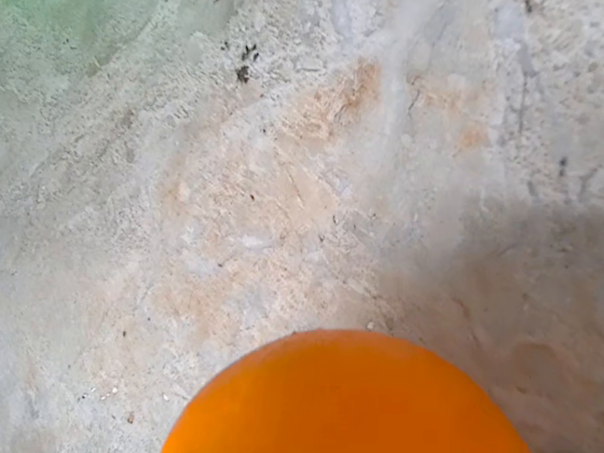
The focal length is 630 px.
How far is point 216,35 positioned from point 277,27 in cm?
2.7

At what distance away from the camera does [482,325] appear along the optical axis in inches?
5.18

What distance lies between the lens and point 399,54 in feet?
0.494

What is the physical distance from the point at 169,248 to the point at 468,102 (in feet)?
0.366

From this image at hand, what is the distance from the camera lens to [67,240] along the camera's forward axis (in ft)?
0.831

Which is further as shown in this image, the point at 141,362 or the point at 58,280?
the point at 58,280

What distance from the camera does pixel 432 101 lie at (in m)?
0.143

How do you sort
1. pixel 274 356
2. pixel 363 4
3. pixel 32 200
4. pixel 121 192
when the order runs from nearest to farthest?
1. pixel 274 356
2. pixel 363 4
3. pixel 121 192
4. pixel 32 200

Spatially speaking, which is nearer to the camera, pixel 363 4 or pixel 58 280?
pixel 363 4

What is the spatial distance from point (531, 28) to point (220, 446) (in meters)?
0.097

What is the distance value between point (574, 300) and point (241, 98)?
0.367 feet

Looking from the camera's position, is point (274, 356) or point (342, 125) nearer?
point (274, 356)

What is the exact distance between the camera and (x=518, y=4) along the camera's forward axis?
5.10 inches

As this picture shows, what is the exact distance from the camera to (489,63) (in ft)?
0.438

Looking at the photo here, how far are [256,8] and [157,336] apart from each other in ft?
0.331

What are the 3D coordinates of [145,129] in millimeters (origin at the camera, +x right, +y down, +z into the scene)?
(-54, -33, 224)

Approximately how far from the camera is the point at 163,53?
0.721 ft

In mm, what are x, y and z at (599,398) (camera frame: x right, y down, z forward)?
(55, 29, 115)

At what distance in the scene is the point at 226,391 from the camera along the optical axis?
9.4 cm

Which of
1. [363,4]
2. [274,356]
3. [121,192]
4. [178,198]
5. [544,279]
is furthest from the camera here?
[121,192]

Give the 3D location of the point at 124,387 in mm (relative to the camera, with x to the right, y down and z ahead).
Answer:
(-57, 48, 218)

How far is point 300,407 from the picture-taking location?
86 mm

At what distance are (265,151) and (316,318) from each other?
0.047m
